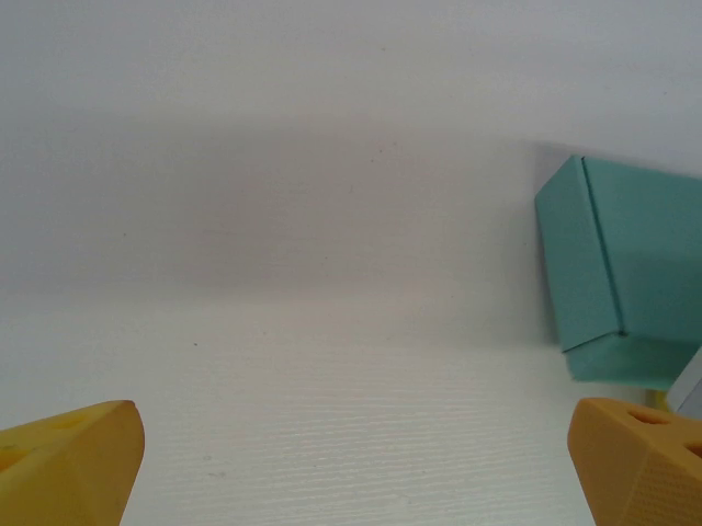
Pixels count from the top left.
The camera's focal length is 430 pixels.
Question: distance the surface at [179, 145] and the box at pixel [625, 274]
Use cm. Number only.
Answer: 23.3

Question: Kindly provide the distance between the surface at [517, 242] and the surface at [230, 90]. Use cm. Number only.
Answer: 19.2

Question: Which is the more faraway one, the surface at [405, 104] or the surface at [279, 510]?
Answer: surface at [405, 104]

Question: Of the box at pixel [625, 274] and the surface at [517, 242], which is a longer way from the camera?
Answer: surface at [517, 242]

